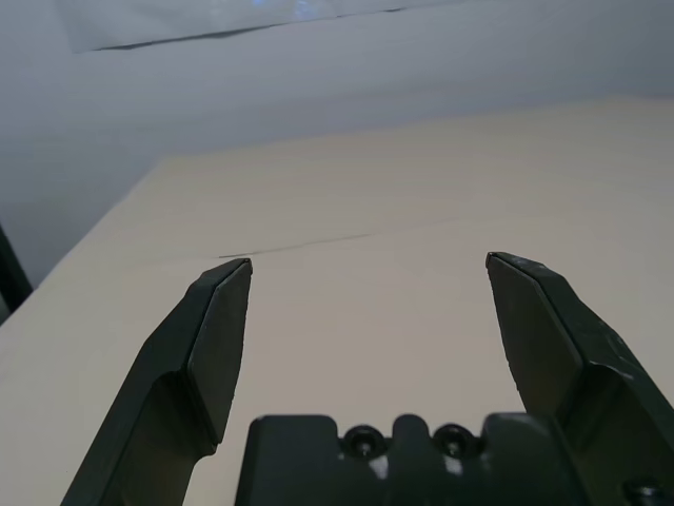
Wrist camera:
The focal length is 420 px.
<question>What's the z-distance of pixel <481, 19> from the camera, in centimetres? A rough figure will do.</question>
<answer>81cm</answer>
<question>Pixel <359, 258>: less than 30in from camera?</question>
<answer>yes</answer>
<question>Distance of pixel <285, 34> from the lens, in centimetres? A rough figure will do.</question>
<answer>80cm</answer>
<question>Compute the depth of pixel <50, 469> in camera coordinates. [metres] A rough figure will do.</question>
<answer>0.22m</answer>
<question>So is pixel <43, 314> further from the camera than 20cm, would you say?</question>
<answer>yes</answer>
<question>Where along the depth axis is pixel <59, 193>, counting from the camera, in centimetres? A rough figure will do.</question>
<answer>93cm</answer>
